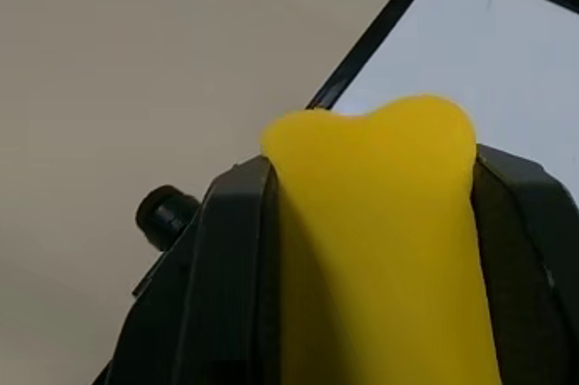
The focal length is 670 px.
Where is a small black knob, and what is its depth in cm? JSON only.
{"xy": [166, 213], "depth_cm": 14.1}
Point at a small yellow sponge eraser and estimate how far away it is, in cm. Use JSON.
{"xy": [390, 382], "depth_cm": 8.6}
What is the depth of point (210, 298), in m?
0.065
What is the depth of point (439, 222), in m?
0.090
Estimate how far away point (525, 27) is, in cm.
13.9
